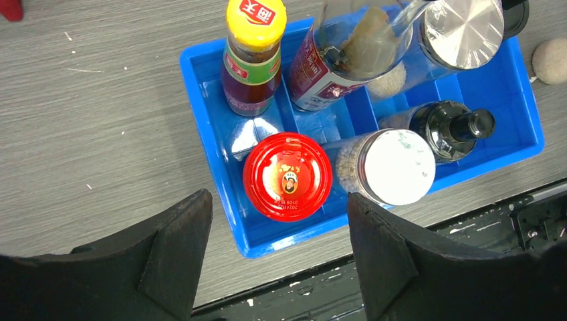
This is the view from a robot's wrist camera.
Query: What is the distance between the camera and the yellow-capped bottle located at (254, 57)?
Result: 7.0 in
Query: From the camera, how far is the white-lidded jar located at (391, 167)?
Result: 8.2 in
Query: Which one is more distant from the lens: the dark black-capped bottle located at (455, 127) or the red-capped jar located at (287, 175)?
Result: The dark black-capped bottle
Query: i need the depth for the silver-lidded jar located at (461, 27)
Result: 8.4 in
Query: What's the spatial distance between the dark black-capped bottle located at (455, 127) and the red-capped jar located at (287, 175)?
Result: 6.0 in
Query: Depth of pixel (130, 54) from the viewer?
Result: 12.8 in
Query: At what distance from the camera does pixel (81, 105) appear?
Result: 12.5 in
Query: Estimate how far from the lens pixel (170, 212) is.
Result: 4.3 in
